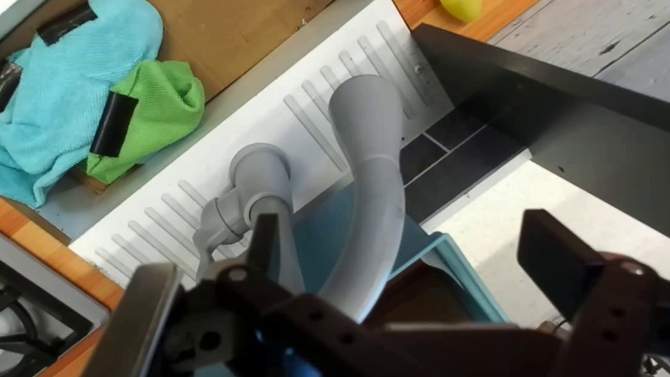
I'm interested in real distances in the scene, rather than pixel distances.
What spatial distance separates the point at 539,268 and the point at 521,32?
0.256 metres

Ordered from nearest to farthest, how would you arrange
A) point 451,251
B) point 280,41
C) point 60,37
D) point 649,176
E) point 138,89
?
point 649,176 → point 451,251 → point 138,89 → point 60,37 → point 280,41

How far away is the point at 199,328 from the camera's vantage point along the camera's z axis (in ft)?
0.331

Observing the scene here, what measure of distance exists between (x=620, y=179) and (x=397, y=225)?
4.42 inches

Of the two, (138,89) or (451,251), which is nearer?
(451,251)

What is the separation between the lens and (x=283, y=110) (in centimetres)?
34.9

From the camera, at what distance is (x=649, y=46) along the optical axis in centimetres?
24.9

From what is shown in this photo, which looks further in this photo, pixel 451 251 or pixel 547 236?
pixel 451 251

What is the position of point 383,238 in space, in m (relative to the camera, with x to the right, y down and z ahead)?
(0.020, 0.020, 0.182)

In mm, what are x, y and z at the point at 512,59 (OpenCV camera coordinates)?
(95, -69, 239)

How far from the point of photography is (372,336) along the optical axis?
0.276 feet

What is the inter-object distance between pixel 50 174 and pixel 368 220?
28.1 centimetres

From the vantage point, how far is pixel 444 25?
342mm

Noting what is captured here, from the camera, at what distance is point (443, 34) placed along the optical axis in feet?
1.012

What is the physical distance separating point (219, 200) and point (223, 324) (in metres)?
0.236

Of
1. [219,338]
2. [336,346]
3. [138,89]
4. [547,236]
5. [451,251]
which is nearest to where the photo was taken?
[336,346]

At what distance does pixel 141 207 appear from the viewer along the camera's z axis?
362 millimetres

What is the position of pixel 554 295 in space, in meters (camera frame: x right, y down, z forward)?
(0.064, 0.031, 0.132)

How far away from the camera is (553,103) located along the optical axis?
217mm

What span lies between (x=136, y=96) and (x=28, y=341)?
21.5cm

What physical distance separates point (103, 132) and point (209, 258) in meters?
0.129

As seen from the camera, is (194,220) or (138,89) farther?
(194,220)

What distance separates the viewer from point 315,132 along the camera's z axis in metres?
0.362
